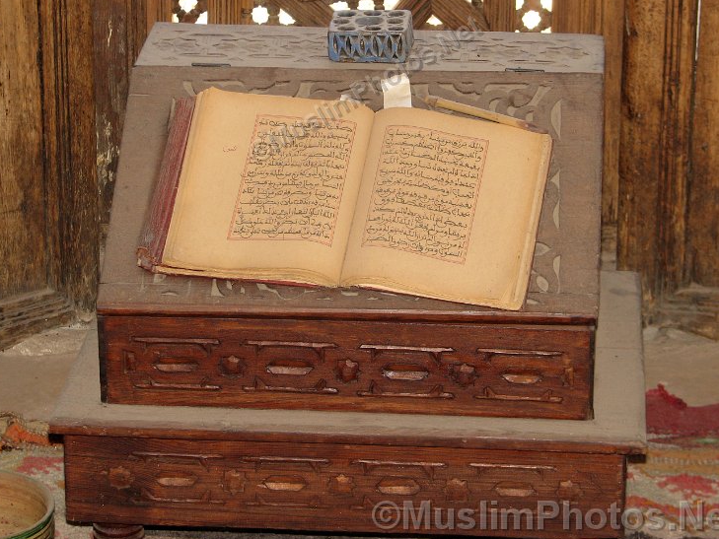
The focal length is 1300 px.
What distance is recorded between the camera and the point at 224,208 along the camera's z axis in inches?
103

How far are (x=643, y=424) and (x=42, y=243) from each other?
2300 mm

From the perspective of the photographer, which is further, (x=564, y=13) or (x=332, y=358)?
(x=564, y=13)

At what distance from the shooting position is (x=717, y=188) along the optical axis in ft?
13.3

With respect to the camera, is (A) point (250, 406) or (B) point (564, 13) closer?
(A) point (250, 406)

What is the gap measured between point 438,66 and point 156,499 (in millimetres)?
1082

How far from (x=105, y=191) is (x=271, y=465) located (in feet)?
6.00

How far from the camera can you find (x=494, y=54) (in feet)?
9.38

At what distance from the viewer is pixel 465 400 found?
8.45ft

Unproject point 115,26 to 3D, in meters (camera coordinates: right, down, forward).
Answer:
(-0.76, -0.76, 4.04)

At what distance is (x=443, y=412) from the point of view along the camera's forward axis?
2.59 m

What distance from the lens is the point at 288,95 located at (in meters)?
2.75

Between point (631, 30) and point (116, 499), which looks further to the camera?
point (631, 30)

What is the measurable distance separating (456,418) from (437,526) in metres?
0.22

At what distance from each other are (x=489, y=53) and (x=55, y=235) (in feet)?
6.10

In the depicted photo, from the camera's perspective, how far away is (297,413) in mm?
2601

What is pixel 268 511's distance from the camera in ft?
8.63

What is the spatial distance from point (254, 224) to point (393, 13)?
638 millimetres

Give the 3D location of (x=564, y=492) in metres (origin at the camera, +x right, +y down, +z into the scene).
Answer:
(0.40, 0.44, 2.56)

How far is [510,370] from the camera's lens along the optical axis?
8.35 feet

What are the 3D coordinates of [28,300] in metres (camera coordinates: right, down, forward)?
(-1.05, 0.10, 4.13)
